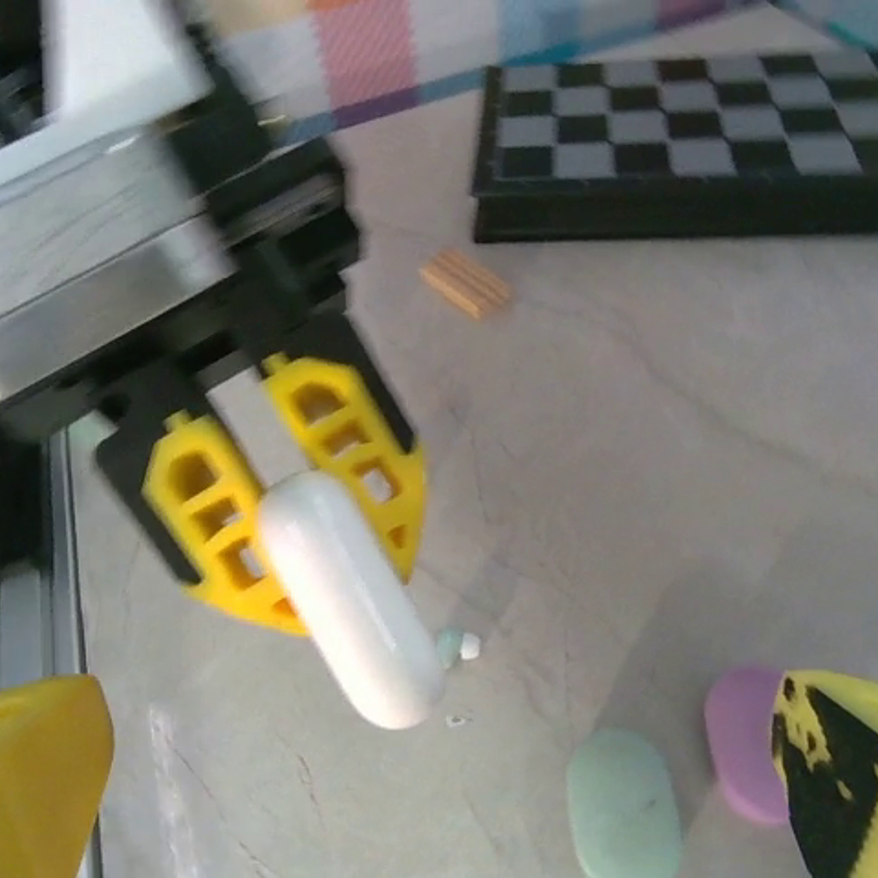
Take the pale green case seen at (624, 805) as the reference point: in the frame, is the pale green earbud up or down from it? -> up
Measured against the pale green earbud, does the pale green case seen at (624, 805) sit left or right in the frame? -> right
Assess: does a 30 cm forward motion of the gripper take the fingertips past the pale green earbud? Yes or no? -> yes
